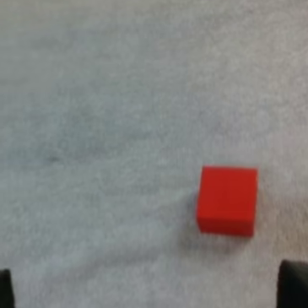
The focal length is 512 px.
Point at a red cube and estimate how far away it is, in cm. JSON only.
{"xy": [227, 200], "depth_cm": 36.1}
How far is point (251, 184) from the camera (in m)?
0.361
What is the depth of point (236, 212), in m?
0.357
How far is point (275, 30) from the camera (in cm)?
43.9
